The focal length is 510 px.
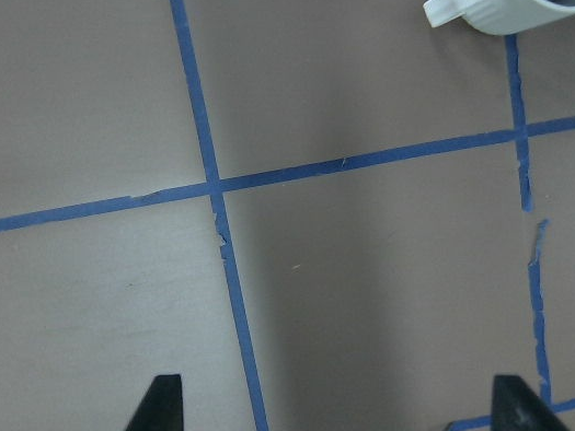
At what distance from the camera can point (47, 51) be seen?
0.366 m

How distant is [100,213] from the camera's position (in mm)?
390

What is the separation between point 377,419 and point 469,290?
0.133 meters

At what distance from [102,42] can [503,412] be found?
0.349 m

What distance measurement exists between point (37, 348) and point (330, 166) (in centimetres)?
27.0

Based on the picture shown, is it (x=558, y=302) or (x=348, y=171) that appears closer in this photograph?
(x=348, y=171)

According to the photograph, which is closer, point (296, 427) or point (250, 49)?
point (250, 49)

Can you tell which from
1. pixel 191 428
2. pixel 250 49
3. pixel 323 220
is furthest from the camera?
pixel 191 428

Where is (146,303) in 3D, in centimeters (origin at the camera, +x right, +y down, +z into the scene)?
(-11.0, 6.9, 40.5)

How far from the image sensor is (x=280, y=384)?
1.386 ft

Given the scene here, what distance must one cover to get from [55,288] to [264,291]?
0.527 feet

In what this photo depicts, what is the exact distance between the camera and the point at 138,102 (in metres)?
0.375

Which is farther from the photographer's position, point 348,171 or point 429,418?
point 429,418

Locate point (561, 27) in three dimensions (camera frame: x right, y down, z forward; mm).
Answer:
(205, -141, 374)

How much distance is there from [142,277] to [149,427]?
0.301 m

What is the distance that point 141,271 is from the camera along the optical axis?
400 millimetres

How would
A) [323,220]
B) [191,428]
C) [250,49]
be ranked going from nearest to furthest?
1. [250,49]
2. [323,220]
3. [191,428]

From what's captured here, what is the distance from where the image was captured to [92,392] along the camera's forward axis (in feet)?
1.370

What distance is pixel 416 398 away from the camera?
1.410ft

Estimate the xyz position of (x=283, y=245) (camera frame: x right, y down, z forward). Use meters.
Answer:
(-0.003, 0.023, 0.400)

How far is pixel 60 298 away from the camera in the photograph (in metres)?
0.402

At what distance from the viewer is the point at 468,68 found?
37.8 cm

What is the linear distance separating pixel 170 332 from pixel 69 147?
0.161 metres
